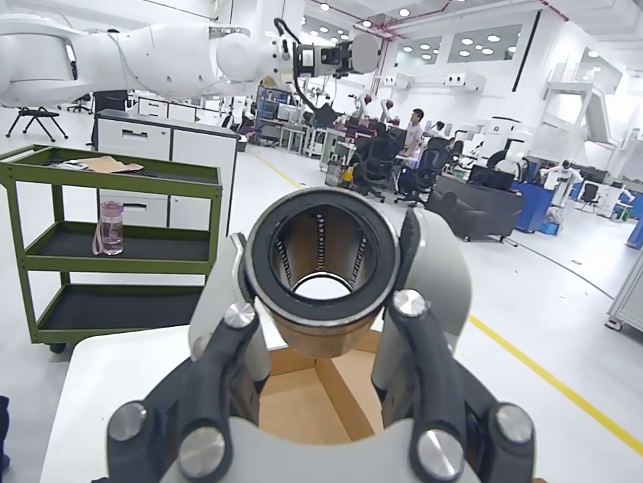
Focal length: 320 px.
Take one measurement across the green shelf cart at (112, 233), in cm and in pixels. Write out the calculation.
Physical span ≈ 68.0 cm
Endpoints: (15, 255), (221, 209)
Span in the image = √((221 − 15)² + (255 − 209)²) = 211 px
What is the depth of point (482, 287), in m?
2.299
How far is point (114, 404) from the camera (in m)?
0.499
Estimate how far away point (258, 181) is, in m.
3.890
